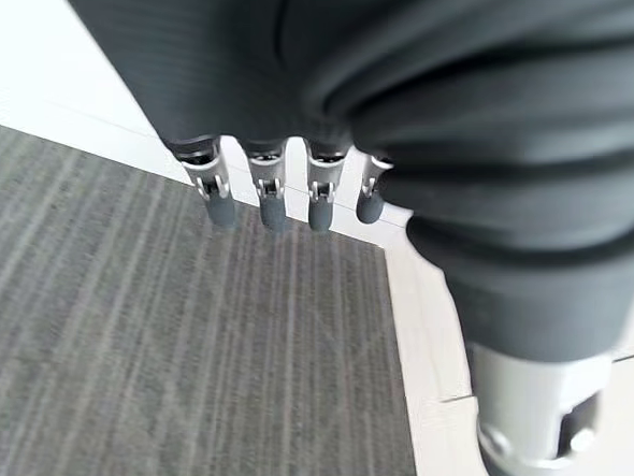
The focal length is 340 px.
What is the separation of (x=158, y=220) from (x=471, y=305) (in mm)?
703

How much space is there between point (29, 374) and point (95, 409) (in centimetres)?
9.9

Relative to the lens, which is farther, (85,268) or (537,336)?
(85,268)

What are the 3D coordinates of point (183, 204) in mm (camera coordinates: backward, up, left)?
(-720, 68, 284)

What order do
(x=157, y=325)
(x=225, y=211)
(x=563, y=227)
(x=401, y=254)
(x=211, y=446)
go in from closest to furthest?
(x=563, y=227), (x=225, y=211), (x=211, y=446), (x=157, y=325), (x=401, y=254)

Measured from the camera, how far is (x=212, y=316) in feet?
1.98

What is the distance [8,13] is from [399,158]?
73.4 cm

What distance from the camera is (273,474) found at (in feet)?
1.62

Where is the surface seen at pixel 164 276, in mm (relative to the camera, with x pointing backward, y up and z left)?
(-609, -72, 277)

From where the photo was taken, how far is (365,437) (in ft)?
1.93

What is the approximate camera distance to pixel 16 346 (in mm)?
460

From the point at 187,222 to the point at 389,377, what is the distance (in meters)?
0.53

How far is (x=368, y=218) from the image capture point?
154mm

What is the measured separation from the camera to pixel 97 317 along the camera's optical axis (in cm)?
52.5

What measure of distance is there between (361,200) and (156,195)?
0.66m

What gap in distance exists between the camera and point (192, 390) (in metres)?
0.52

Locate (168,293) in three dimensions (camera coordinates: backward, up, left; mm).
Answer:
(-593, -101, 265)

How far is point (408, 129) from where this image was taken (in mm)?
57

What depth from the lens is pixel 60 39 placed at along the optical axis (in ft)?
1.80

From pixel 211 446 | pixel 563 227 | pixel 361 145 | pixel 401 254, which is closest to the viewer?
pixel 563 227

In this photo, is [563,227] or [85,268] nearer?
[563,227]

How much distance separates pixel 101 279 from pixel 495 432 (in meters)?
0.64
